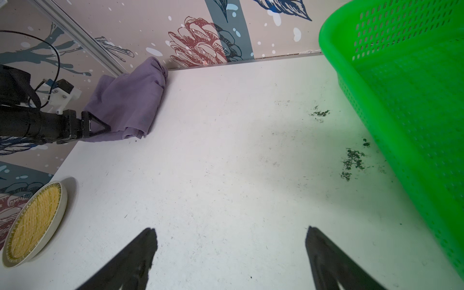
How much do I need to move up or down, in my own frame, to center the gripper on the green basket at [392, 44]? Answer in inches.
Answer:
Up: 4.1 inches.
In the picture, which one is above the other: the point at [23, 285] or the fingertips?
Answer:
The fingertips.
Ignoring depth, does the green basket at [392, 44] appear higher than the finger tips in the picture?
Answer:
Yes.
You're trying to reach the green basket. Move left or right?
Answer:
Right.
